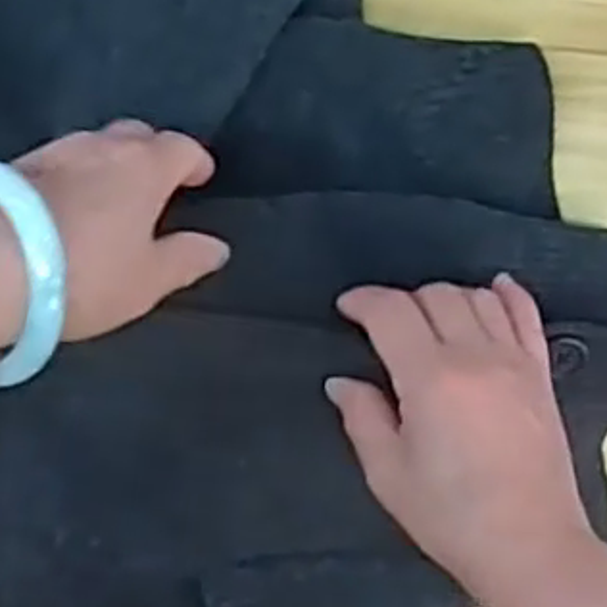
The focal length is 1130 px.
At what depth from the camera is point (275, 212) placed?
47.1 cm

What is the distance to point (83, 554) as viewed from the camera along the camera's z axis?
0.462m

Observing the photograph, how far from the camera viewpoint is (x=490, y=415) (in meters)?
0.395

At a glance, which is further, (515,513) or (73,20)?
(73,20)

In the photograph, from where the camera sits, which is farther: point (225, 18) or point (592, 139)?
point (592, 139)

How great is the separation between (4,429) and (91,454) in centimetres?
3.5

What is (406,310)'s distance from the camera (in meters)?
0.431

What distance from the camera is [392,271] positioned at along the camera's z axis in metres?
0.469

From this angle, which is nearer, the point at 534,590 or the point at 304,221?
the point at 534,590

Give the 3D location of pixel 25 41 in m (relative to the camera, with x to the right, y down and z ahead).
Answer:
(-0.120, -0.114, 0.489)

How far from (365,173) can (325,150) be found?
0.021m

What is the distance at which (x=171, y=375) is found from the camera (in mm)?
457

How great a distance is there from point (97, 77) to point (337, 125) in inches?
4.22

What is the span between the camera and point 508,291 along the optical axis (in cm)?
44.9

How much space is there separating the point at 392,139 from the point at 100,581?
0.226m

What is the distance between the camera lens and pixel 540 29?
0.524 metres

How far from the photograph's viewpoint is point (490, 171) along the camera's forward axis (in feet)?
1.681

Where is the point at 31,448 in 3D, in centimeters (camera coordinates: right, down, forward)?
(-10.6, 5.7, 45.1)

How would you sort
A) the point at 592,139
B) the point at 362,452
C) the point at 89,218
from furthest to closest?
the point at 592,139 → the point at 362,452 → the point at 89,218

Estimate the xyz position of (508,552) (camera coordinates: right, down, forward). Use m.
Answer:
(0.069, 0.084, 0.384)

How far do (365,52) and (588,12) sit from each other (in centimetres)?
11.2

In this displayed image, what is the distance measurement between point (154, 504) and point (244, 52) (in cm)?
19.3

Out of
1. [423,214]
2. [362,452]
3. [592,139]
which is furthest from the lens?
[592,139]
